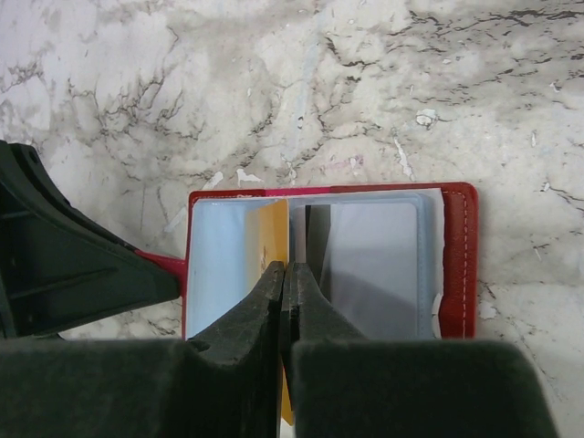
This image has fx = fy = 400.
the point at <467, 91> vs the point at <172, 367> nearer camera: the point at <172, 367>
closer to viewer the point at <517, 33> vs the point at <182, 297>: the point at <517, 33>
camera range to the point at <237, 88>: 214 mm
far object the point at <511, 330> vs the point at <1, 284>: the point at <1, 284>
